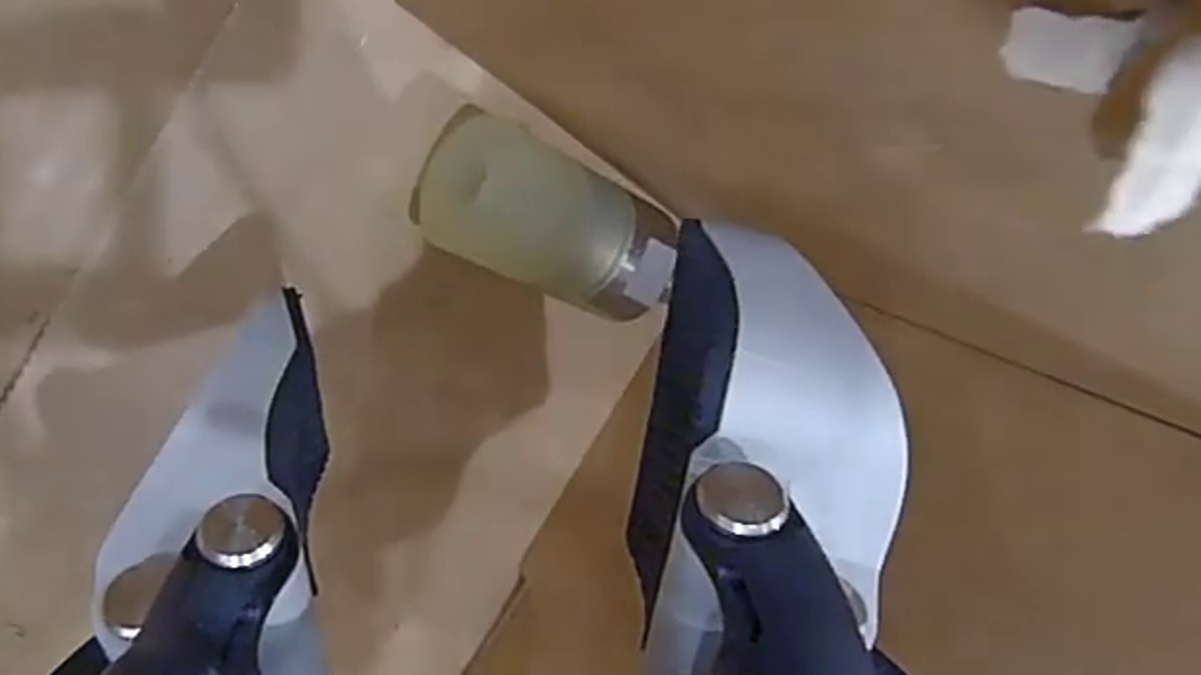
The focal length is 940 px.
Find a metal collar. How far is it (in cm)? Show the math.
Location: (532, 233)
Edges: (520, 283), (573, 158)
Size in pixels = √((573 - 520)² + (283 - 158)²) = 136 px
Real size ≈ 2.4 cm
Depth = focal length · real size / size in pixels = 940 · 2.4 / 136 = 16.6 cm
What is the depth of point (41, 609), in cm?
17.2
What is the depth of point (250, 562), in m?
0.085
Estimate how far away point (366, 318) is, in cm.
18.2
